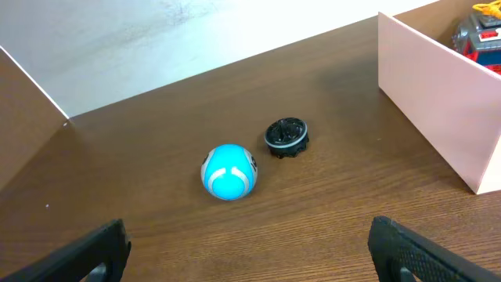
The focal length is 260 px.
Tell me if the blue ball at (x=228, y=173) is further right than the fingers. no
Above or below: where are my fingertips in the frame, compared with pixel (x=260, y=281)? above
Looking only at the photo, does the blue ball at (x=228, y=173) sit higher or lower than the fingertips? higher
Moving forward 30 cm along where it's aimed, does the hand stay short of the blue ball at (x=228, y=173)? no
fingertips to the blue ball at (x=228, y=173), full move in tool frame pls left by 2.1 cm / down by 6.6 cm / forward by 14.0 cm
